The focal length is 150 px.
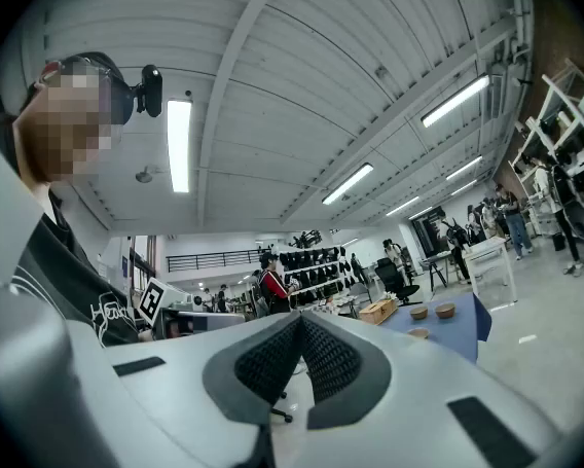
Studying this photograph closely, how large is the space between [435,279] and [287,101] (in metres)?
5.321

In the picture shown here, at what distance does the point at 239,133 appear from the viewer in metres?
1.636

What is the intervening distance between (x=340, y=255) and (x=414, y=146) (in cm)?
310.5

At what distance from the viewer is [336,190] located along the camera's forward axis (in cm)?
271.8

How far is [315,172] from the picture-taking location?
2.670 metres

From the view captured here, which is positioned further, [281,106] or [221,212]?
[221,212]

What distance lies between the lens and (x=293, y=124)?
1687 mm

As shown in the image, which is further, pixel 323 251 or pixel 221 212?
pixel 323 251

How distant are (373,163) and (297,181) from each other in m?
1.564

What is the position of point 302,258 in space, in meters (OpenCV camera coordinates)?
(0.233, 0.537, 3.328)

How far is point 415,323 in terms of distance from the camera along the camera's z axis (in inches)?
23.57

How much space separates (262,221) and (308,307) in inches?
91.26

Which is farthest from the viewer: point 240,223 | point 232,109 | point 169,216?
point 240,223

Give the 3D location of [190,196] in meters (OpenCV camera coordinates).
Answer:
(-1.773, -0.648, 2.445)

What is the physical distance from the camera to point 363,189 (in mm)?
3653

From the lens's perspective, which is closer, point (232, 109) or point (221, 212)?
point (232, 109)

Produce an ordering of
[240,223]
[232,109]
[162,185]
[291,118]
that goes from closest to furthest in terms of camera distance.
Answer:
[232,109] < [291,118] < [162,185] < [240,223]

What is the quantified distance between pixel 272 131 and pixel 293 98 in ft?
1.561

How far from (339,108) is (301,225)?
314.1 centimetres

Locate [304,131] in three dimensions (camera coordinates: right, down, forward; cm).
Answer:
(15.1, -133.9, 180.5)

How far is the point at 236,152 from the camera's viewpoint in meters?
1.908

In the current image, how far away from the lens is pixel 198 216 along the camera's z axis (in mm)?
2664

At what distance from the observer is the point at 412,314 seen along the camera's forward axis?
25.16 inches
